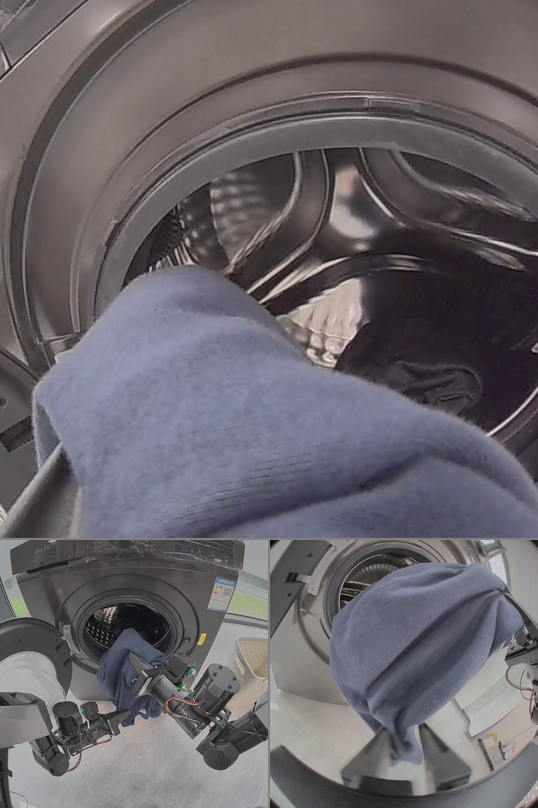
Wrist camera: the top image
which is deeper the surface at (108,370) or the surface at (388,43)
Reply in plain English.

Of the surface at (108,370) and the surface at (388,43), the one farther from the camera is the surface at (388,43).

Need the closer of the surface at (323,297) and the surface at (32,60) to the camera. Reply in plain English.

Comparing the surface at (323,297) and the surface at (32,60), the smaller distance from the camera belongs to the surface at (32,60).

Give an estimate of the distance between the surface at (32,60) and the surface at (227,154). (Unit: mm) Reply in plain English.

Measured in 3D, the distance from the surface at (32,60) to the surface at (227,154) is 121mm.

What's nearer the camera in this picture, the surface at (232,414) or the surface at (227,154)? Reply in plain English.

Looking at the surface at (232,414) and the surface at (227,154), the camera sits closer to the surface at (232,414).

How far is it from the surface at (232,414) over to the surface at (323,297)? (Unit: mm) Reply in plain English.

A straight line from the surface at (232,414) to the surface at (323,297) would be 497mm long.

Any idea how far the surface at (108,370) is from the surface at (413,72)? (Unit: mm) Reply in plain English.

The surface at (108,370) and the surface at (413,72) sit about 169mm from each other.

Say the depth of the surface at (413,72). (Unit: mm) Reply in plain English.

The camera's distance to the surface at (413,72) comes out to 185mm.

